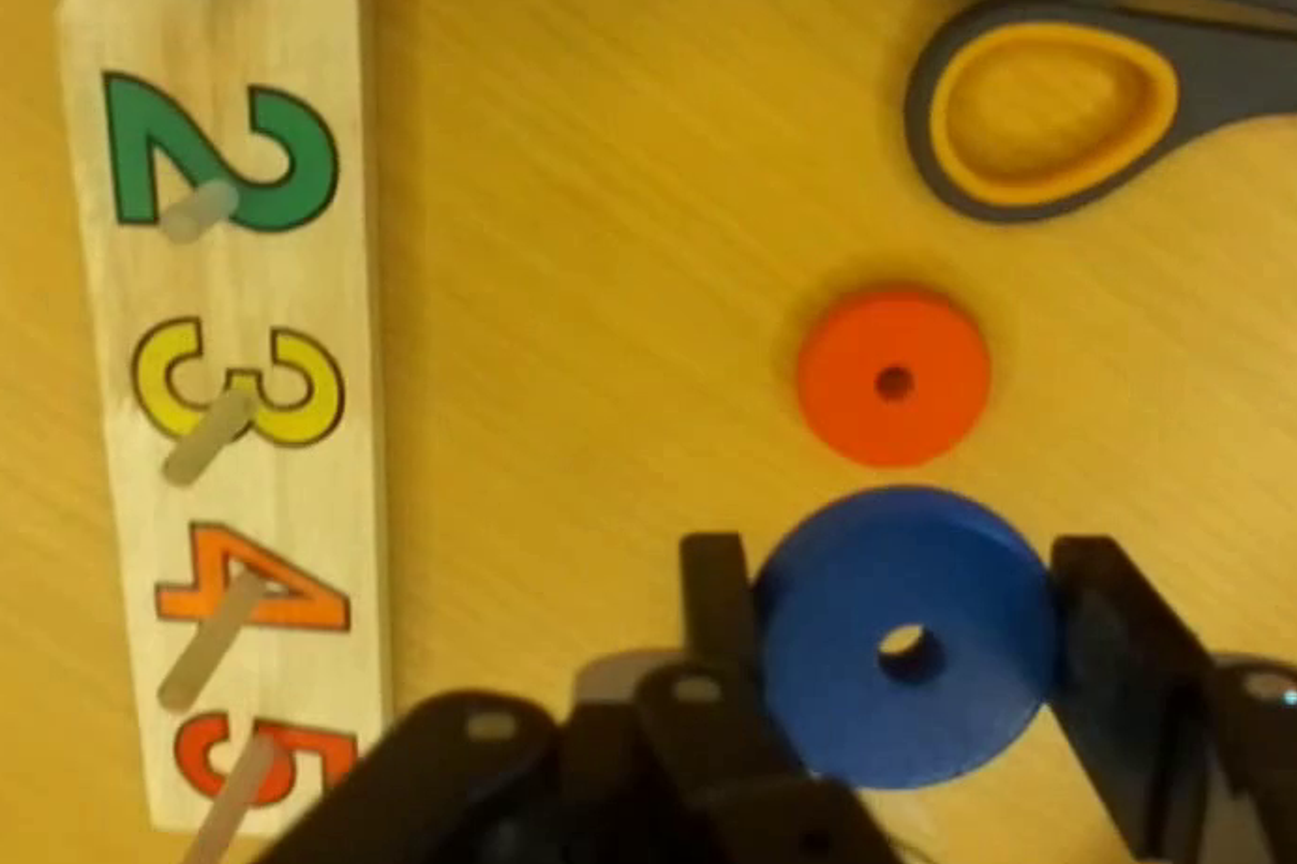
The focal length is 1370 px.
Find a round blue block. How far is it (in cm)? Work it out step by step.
Pixel: (902, 561)
Endpoints: (896, 488), (919, 786)
Apparent size = √((919 - 896)² + (786 - 488)²) = 299 px
True size ≈ 3.5 cm
Depth = focal length · true size / apparent size = 1370 · 3.5 / 299 = 16.0 cm
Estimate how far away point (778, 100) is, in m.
0.252
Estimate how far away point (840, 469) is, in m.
0.281
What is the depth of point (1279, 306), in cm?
26.5
